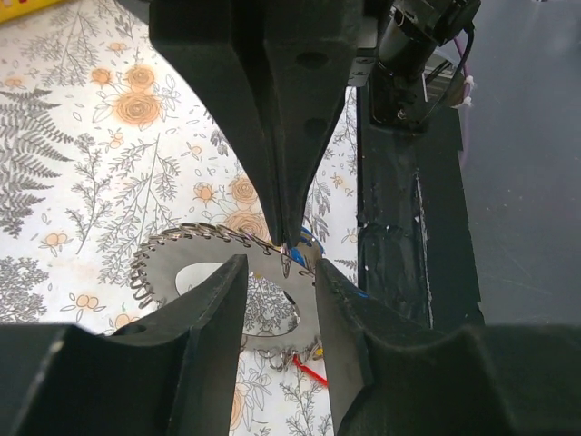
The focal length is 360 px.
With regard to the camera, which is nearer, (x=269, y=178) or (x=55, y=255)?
(x=269, y=178)

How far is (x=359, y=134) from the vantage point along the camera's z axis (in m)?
0.399

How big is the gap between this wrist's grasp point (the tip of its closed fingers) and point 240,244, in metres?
0.045

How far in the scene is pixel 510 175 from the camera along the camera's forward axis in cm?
41.6

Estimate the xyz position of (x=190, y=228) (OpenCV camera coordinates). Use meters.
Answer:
(-0.049, 0.004, 0.188)

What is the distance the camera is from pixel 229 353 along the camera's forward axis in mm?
110

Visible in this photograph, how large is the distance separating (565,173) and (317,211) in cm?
32.9

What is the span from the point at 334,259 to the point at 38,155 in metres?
0.289

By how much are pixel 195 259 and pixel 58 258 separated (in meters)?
0.163

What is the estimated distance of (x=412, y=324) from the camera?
0.080 m

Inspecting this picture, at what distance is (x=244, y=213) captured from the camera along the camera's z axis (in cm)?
33.7

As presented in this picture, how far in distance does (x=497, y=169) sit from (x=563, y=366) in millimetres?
453

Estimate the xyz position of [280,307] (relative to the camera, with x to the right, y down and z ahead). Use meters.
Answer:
(-0.002, 0.074, 0.308)

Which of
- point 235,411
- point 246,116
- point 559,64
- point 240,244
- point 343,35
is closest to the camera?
point 343,35

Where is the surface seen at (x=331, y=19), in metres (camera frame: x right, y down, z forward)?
(0.011, -0.045, 0.078)

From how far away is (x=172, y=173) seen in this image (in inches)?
13.40

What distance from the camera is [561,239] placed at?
393 mm

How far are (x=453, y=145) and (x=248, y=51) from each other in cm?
39.2

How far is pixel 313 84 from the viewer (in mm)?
96

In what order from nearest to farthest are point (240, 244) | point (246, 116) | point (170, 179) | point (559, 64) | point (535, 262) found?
1. point (246, 116)
2. point (240, 244)
3. point (170, 179)
4. point (535, 262)
5. point (559, 64)

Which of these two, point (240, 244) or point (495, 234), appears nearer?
point (240, 244)

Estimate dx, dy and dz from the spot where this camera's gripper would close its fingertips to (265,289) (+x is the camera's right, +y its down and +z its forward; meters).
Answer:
(-0.014, 0.041, 0.163)

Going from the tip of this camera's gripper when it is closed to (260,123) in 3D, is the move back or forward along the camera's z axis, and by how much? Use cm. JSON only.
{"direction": "back", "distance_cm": 3.5}

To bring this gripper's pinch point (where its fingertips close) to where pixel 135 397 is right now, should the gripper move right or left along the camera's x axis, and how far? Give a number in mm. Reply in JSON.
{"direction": "left", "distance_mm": 19}

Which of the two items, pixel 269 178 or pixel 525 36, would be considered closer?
pixel 269 178

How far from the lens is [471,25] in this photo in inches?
14.18

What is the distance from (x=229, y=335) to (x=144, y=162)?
10.80 inches
